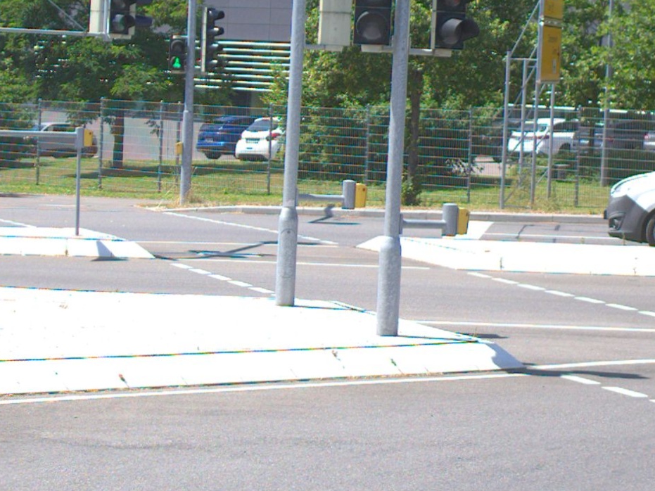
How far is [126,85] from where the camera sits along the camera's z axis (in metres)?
62.2

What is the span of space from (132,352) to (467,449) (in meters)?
3.32

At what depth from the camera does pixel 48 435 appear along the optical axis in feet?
40.1

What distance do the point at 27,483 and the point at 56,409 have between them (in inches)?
113

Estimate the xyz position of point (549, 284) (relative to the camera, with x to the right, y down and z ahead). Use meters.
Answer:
(2.32, 0.40, 25.38)

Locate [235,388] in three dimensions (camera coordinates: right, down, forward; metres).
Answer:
(-0.58, 0.89, 15.12)

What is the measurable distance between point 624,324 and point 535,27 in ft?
75.0

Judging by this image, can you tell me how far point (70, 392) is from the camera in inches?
556

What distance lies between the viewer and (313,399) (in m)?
14.6

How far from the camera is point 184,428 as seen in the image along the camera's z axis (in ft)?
42.3

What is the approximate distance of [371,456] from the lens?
1209 centimetres

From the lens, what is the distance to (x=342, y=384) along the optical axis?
15.7 metres

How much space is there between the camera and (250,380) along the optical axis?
15.3m

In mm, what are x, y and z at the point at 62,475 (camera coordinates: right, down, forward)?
(-1188, 1023, 10788)

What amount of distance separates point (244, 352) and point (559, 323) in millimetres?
6046

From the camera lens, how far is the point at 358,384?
1570 cm

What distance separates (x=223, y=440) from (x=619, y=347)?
750 centimetres

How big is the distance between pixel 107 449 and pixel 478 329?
8.93 metres
